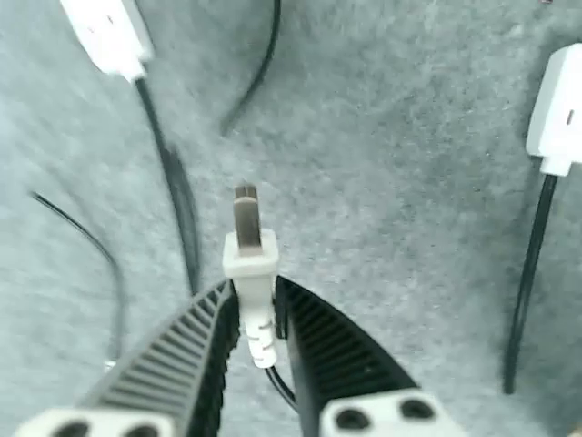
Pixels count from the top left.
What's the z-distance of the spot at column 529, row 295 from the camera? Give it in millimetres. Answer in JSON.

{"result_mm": 226}

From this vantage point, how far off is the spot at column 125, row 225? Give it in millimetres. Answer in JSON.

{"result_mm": 257}

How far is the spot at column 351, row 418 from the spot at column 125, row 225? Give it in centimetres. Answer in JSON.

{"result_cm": 21.7}

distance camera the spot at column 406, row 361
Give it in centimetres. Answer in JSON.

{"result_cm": 24.6}

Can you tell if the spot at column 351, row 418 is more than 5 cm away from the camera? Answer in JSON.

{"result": true}

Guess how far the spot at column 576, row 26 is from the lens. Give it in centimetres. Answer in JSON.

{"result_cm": 19.5}

